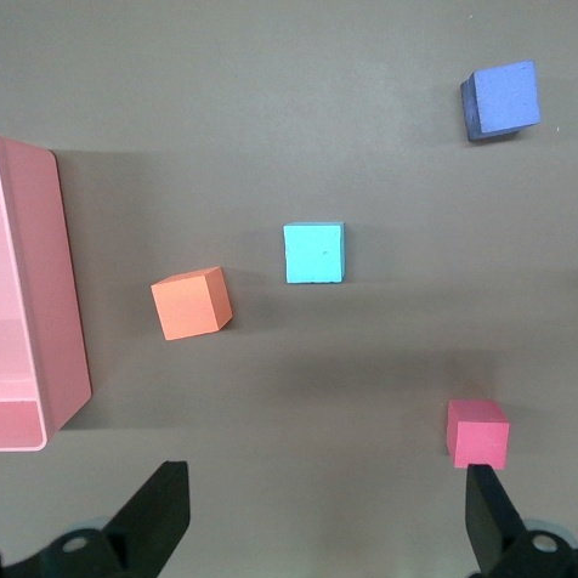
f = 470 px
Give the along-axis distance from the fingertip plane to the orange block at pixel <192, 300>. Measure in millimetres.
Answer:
336
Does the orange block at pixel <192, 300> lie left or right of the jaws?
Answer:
left
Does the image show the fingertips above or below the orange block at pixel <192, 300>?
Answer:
below
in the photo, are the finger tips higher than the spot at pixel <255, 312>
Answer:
no
